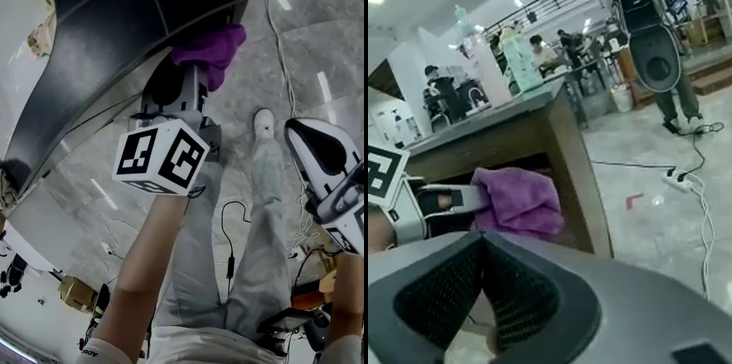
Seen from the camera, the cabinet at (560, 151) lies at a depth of 0.24 m.
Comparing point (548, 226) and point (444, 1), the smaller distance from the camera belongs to point (548, 226).
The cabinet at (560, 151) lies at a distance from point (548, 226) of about 0.08 m.
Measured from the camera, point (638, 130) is 1.88 m away.
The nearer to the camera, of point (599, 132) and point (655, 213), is point (655, 213).
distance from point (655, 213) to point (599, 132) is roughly 1.43 m
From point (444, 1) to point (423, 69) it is 1.27 m.
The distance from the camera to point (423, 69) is 2.49 m.
